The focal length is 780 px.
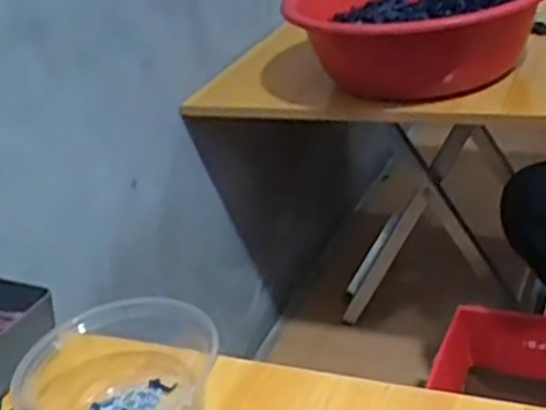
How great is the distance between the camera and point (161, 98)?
1.07 m

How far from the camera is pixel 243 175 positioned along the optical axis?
151.8cm

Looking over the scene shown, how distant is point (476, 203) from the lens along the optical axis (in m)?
1.44

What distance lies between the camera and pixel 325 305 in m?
1.65

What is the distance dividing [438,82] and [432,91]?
1.9 cm

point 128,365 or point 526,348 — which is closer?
point 128,365

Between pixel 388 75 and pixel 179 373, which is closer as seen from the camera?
pixel 179 373

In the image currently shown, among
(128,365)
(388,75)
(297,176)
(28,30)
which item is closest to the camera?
(128,365)

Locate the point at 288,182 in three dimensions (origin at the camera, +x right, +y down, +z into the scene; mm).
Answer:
(32, -44, 1551)

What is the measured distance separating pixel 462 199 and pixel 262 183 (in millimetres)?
388

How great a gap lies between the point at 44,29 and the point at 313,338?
0.72 m

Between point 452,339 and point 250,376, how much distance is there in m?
0.55

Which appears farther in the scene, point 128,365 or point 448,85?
point 448,85

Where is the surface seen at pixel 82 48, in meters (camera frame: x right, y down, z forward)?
(-0.217, -0.178, 0.911)

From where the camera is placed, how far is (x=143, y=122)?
40.87 inches

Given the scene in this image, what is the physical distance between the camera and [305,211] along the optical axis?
1583 mm

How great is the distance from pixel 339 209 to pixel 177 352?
103.0cm

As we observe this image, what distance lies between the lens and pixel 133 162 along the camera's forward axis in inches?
40.69

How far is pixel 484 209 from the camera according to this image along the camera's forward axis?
1455 mm

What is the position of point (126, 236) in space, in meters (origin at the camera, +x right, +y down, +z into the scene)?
(-0.194, 0.042, 1.036)

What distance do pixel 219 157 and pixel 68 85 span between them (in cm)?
58.5

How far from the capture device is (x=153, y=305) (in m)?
0.57

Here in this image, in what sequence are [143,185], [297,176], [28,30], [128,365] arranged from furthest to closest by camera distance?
[297,176]
[143,185]
[28,30]
[128,365]
